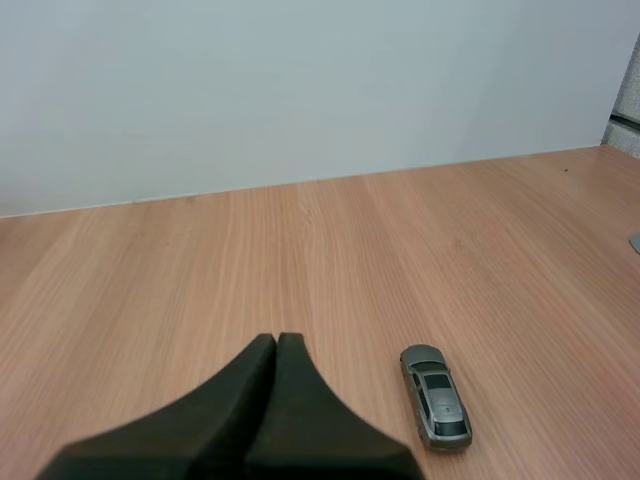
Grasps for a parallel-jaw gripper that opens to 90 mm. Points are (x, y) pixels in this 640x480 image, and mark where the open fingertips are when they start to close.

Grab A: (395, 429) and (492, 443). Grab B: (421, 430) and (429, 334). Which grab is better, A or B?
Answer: A

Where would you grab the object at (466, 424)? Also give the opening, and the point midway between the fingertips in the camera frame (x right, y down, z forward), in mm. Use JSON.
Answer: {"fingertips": [[392, 401], [469, 393]], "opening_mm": 47, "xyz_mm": [65, 93, 233]}

